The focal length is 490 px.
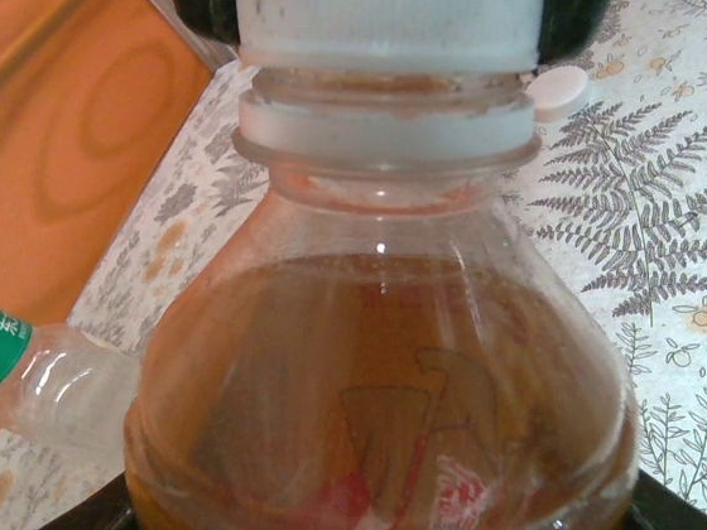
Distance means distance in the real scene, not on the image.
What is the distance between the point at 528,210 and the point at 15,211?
548 mm

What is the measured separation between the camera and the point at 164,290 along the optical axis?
0.45 m

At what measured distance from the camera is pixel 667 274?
0.692ft

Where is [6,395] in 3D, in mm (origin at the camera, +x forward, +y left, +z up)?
(243, 168, -64)

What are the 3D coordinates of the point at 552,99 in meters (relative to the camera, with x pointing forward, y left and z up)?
(0.301, -0.124, 0.103)

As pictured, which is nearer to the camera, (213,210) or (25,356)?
(25,356)

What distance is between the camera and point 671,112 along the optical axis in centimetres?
25.8

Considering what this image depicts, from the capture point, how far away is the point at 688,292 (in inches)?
7.94

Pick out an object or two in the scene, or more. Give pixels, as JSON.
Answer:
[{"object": "amber bottle", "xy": [383, 393]}]

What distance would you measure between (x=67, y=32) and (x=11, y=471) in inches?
20.13

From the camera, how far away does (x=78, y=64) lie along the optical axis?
630 millimetres

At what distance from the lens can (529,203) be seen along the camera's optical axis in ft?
0.91

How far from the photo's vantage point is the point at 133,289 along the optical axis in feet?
1.59

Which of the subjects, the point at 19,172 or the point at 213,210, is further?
the point at 19,172

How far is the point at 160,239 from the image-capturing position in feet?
1.70

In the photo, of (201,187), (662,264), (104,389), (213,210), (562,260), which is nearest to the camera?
(662,264)

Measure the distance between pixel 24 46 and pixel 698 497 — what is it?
2.394 ft

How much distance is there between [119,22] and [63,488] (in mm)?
601
